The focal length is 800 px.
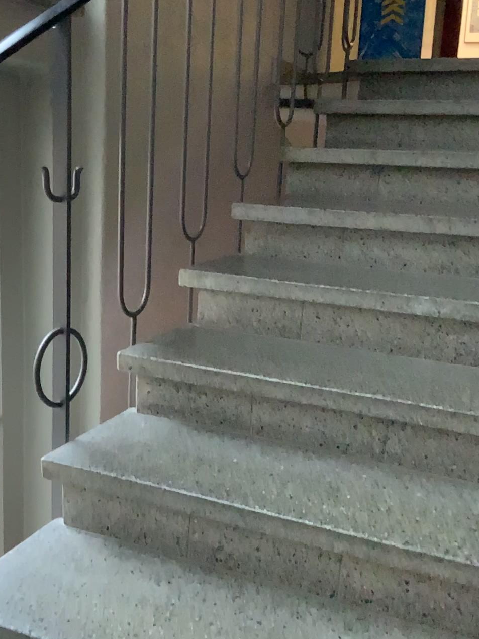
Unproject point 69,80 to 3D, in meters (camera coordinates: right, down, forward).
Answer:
(-0.48, -0.67, 2.23)

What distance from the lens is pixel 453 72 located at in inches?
113

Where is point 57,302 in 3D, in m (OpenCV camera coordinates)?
(-0.53, -0.05, 2.33)

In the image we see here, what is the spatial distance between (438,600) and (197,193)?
1.34 m

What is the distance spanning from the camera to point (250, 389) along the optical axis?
5.94 ft

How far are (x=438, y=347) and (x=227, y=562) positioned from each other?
2.44ft

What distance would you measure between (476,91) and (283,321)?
1204 mm

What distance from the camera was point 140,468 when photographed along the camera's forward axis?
1678mm

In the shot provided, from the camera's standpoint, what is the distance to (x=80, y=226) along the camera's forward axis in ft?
7.59

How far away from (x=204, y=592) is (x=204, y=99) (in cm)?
136

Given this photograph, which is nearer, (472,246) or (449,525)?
(449,525)

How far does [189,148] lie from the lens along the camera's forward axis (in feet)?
7.49

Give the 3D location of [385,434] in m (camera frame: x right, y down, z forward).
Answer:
(0.31, 0.25, 1.73)

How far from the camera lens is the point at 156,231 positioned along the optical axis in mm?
2566

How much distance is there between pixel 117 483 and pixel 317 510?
1.37 ft

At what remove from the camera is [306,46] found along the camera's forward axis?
3.03 metres

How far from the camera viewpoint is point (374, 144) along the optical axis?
2.73 metres

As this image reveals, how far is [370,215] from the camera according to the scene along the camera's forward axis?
2282 mm

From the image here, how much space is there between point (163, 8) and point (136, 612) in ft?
4.94
